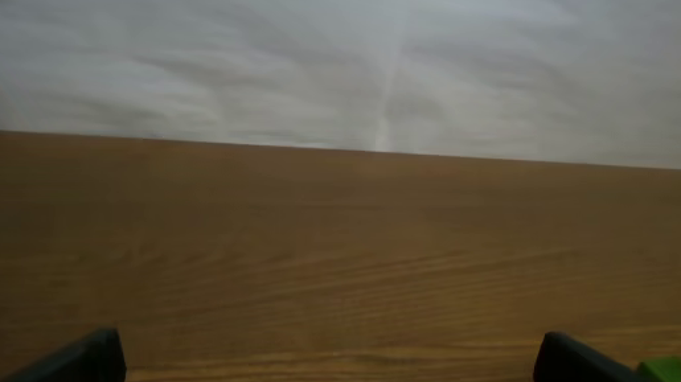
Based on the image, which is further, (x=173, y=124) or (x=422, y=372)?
(x=173, y=124)

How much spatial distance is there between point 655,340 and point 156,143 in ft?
1.984

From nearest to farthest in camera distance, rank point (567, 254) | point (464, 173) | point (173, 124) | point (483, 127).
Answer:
point (567, 254), point (173, 124), point (464, 173), point (483, 127)

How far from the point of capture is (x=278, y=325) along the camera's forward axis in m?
0.331

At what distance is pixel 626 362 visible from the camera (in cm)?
36.1

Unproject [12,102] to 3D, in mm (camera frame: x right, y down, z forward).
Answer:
(-418, -113, 528)

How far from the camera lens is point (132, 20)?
51.8 centimetres

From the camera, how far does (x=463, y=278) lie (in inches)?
16.96

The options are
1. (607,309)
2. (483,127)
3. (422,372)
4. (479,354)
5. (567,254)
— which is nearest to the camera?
(422,372)

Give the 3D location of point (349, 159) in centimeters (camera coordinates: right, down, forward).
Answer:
(1.3, -4.7, 64.2)

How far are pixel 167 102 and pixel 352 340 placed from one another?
0.423 m

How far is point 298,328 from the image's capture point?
332mm

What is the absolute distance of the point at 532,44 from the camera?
0.667m

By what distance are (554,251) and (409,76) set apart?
0.316 m

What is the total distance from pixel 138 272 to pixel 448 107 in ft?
1.703

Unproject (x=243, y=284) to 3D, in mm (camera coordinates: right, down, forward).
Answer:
(-83, 81, 366)

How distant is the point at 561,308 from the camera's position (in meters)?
0.414

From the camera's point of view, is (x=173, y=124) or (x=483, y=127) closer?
(x=173, y=124)

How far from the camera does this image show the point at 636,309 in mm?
433

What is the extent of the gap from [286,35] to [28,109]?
0.349 m

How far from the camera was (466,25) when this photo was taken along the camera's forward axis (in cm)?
62.7

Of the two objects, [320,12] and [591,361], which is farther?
[320,12]

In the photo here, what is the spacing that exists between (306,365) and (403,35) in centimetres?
47.7
